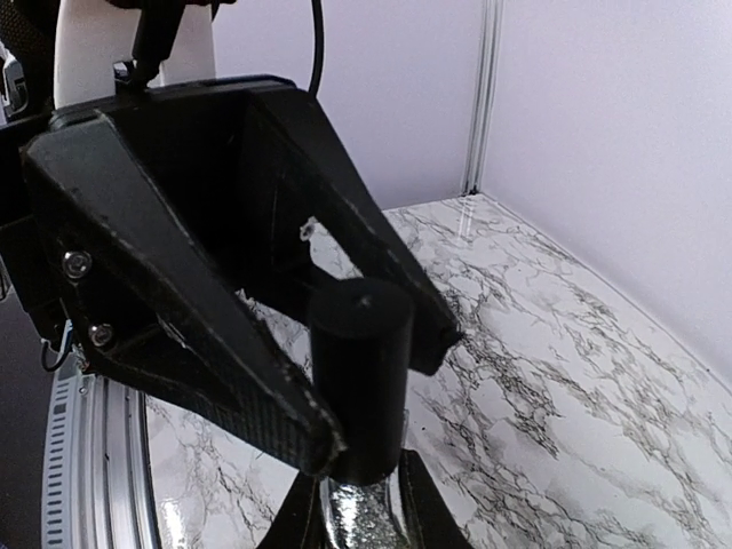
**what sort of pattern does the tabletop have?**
white marble with dark veins

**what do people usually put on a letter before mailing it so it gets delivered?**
a postage stamp

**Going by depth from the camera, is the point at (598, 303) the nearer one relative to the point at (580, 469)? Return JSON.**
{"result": false}

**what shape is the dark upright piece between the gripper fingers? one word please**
cylinder

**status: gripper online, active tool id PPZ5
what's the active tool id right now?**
the active tool id is PPZ5.

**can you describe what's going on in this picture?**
a black robotic gripper is reaching in from the left, with its two fingers around a dark, upright piece on top of something clear and shiny. below is a light surface with dark veins, and plain pale walls stand behind it.

